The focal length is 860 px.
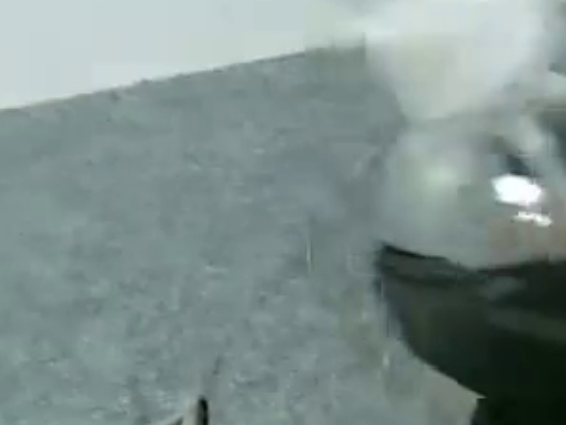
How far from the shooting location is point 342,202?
36.2 centimetres

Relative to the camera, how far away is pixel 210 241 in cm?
35.6

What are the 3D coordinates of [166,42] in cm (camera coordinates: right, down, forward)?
(-6.4, -9.4, 48.9)

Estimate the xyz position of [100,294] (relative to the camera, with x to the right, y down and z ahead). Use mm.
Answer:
(-72, 33, 341)

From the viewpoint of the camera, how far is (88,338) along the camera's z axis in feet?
1.06

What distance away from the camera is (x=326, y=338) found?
0.31m

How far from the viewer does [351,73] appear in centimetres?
43.3

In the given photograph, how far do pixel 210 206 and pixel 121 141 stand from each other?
0.07 m

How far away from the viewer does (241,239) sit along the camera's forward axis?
1.159ft

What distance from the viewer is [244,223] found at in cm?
36.1

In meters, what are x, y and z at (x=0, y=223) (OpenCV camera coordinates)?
(-0.123, 0.005, 0.380)

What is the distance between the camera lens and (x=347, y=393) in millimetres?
288

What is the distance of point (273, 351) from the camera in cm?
30.6
